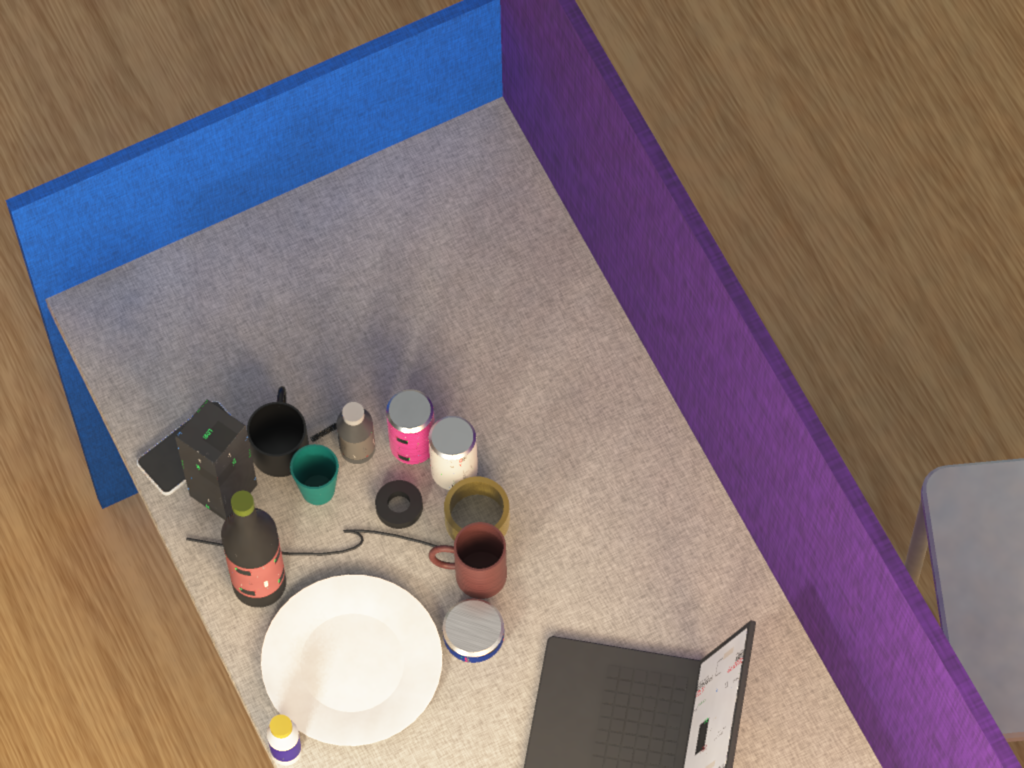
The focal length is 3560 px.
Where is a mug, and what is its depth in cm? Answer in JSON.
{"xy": [276, 435], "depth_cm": 506.7}
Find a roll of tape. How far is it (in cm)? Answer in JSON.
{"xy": [394, 492], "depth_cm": 501.5}
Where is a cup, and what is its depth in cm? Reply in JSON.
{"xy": [315, 473], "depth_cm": 503.7}
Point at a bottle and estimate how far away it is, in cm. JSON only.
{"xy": [355, 434], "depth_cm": 496.5}
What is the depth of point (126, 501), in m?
5.898
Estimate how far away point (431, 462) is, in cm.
498.9
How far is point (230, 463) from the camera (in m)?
4.883
